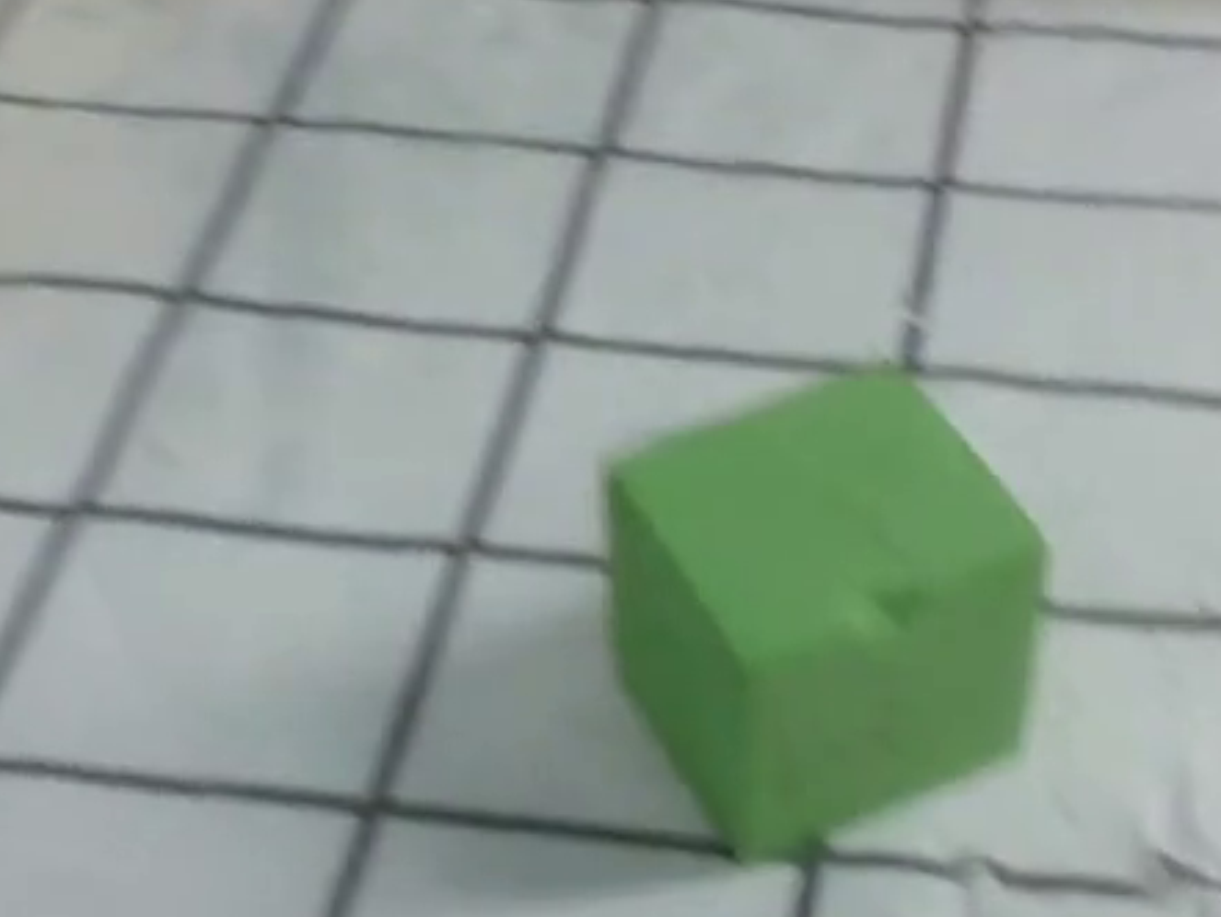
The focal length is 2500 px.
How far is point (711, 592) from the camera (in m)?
0.24
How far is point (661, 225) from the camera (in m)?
0.34
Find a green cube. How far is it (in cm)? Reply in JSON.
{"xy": [824, 545], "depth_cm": 24.8}
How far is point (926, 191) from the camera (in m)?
0.35
